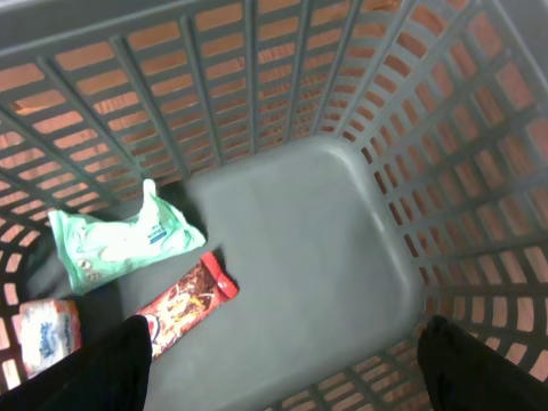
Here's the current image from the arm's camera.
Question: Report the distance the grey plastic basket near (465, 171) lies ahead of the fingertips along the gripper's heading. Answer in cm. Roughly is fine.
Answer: I'd say 18 centimetres.

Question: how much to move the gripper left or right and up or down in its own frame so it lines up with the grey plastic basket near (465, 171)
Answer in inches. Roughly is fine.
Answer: It's 5 inches right and 1 inch down in the gripper's frame.

